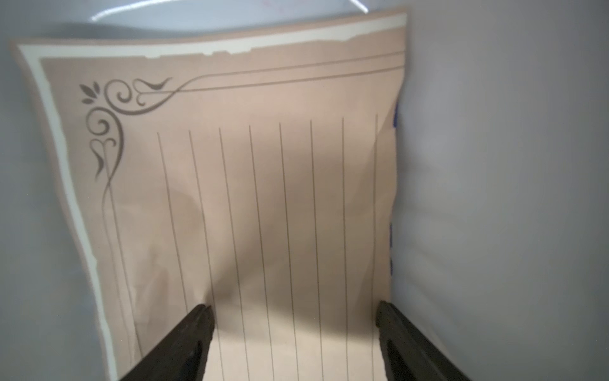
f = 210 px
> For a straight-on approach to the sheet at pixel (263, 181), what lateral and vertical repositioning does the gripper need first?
0.01 m to the left, 0.05 m up
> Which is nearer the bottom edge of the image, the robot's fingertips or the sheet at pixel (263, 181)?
the robot's fingertips
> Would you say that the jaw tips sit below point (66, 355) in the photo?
no
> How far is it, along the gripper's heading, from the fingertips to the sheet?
~0.02 m
